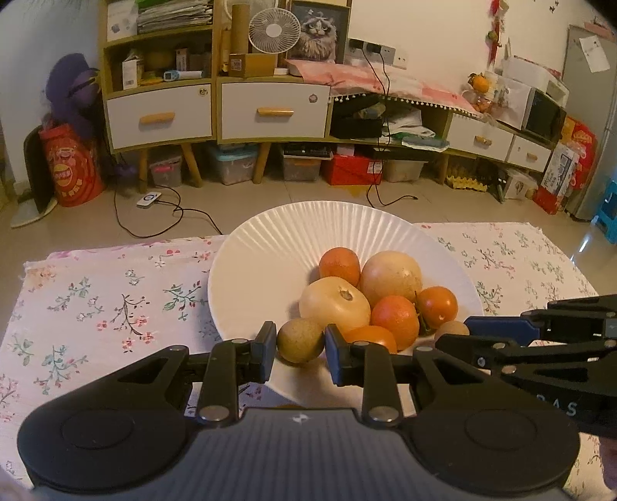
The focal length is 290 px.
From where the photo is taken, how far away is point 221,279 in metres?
0.193

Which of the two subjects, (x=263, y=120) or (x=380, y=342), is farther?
(x=263, y=120)

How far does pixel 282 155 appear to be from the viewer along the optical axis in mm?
993

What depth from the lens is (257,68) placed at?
75.5 cm

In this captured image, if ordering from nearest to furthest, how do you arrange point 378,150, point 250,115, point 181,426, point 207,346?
point 181,426 < point 207,346 < point 250,115 < point 378,150

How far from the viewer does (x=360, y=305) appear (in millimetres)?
189

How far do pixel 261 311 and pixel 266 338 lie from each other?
0.233ft

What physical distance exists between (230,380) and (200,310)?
151mm

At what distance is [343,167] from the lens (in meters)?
1.052

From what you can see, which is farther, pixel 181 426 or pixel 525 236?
pixel 525 236

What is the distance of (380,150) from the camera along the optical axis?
1029mm

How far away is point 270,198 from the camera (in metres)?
0.982

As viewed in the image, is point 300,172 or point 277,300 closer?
point 277,300

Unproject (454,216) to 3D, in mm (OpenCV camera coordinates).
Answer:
(627, -191, 1031)

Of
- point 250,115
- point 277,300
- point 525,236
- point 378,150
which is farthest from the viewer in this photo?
point 378,150

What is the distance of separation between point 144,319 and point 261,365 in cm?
14.5

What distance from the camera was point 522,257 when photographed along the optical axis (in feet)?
1.036

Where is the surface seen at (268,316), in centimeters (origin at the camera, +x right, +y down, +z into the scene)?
(-2.2, 3.6, 19.7)

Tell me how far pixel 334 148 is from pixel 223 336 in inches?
39.90

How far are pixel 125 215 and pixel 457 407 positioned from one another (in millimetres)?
1033

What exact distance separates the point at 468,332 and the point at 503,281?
174 millimetres

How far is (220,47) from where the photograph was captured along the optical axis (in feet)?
2.320

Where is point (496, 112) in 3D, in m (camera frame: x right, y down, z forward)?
(1.059, -0.816, 1.111)
